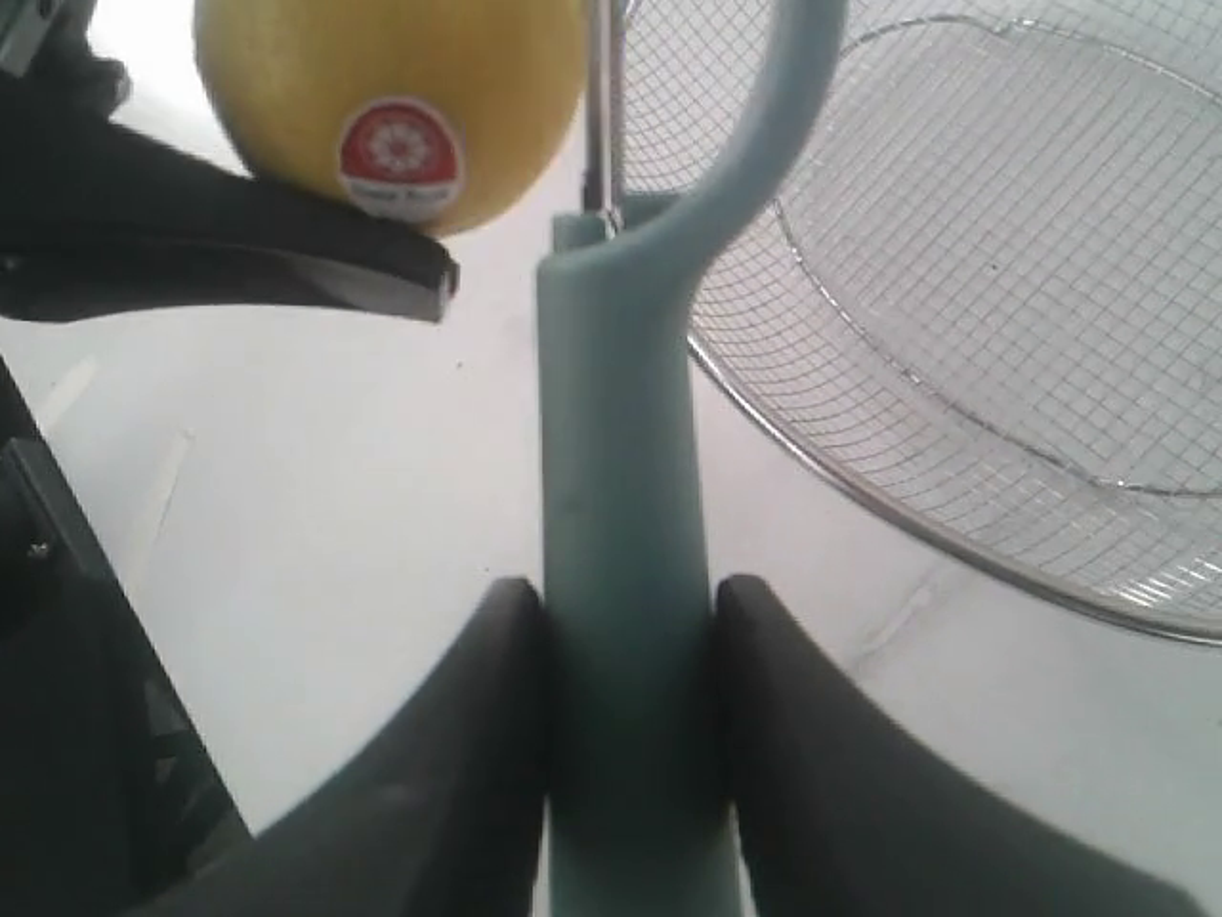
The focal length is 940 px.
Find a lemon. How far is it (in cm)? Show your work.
Location: (390, 106)
Edge pixels: (218, 117), (571, 117)
Apparent span = 571 - 218 = 353 px
Actual span ≈ 4.6 cm
Distance from the camera = focal length × actual span / apparent span = 940 × 4.6 / 353 = 12.2 cm
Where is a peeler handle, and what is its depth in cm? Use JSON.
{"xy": [619, 554], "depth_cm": 10.4}
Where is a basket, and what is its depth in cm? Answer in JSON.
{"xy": [993, 442], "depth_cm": 28.9}
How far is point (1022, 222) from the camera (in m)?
0.303
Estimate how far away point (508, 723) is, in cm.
9.2
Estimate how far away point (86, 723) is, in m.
0.441
